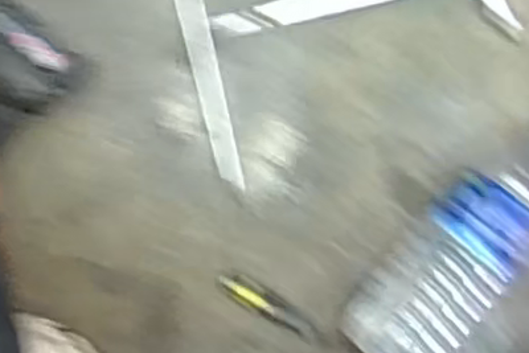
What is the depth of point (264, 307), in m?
0.756
